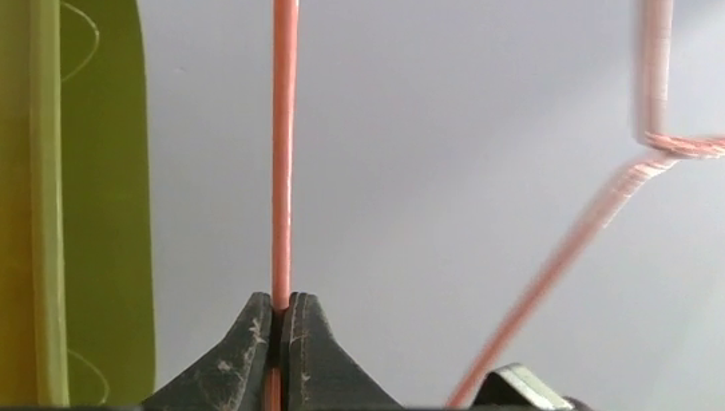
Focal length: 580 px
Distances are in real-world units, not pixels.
The distance from the point at (x=384, y=119) to the point at (x=339, y=224) is 133 millimeters.
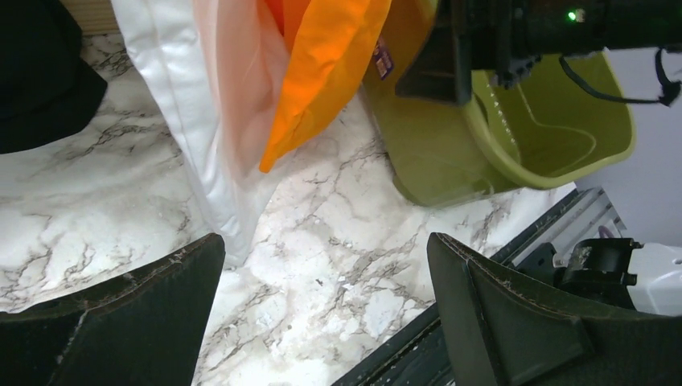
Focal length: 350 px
The distance from the point at (x=614, y=160) to the point at (x=78, y=279) is 525 millimeters.
